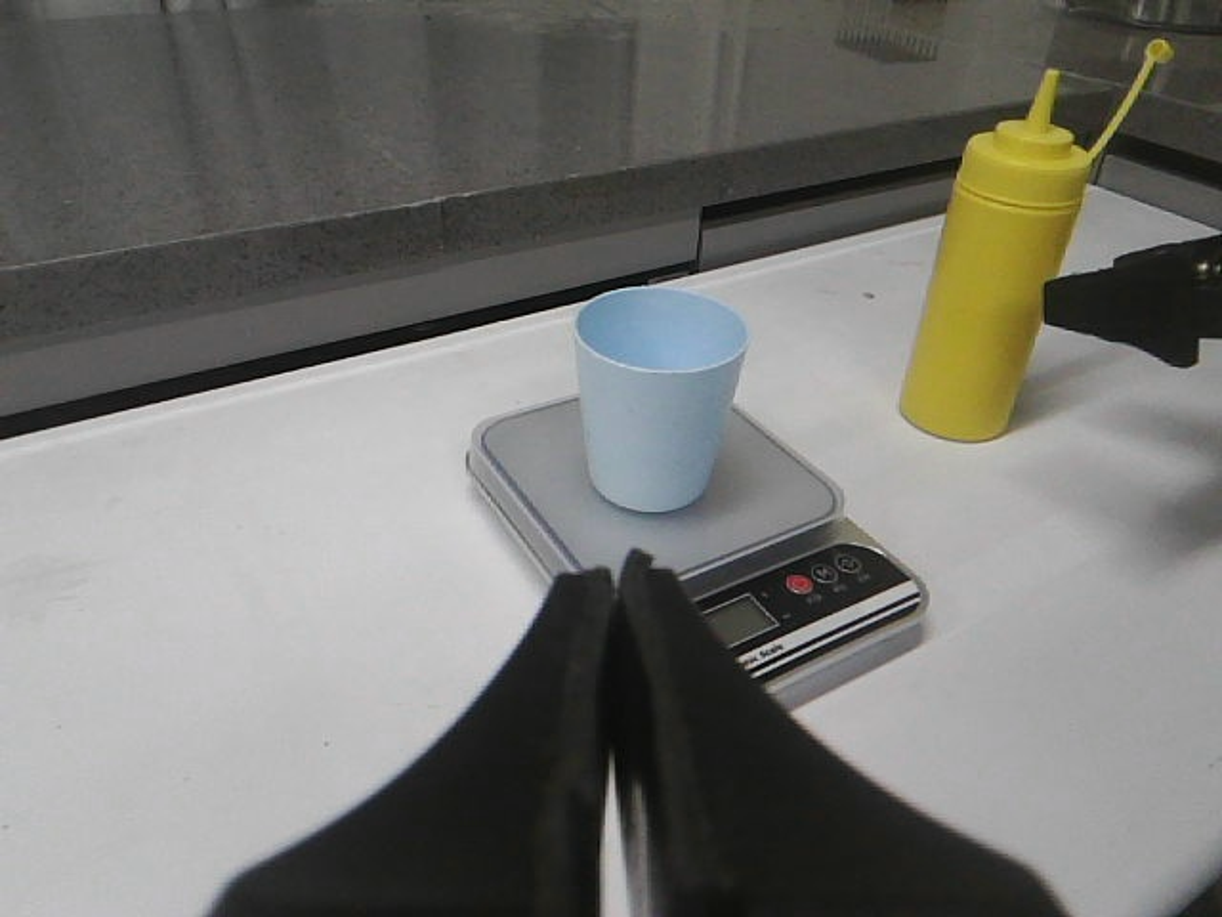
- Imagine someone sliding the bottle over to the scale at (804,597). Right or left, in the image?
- left
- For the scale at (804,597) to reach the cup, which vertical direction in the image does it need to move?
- up
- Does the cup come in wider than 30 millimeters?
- yep
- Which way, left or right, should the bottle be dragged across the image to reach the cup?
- left
